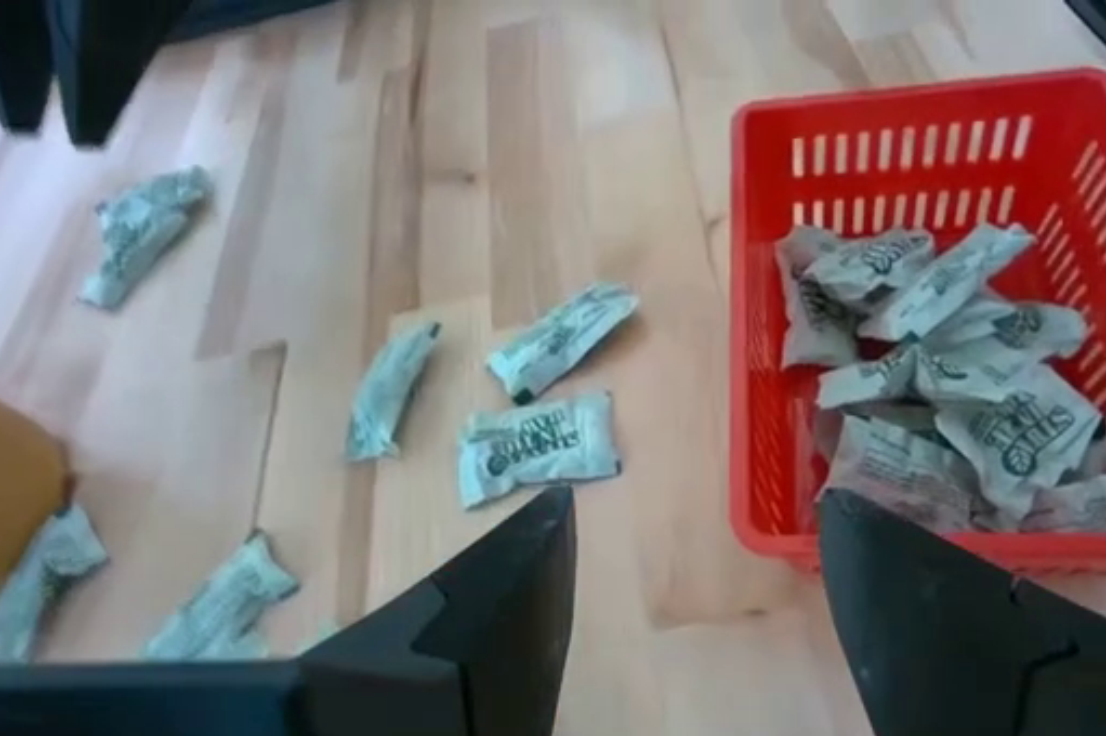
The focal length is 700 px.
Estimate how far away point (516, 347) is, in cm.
25.3
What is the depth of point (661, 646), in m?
0.197
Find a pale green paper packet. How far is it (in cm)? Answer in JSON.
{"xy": [397, 366], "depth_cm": 25.2}
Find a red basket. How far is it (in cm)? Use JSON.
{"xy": [998, 150], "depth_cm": 22.6}
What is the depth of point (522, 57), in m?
0.371
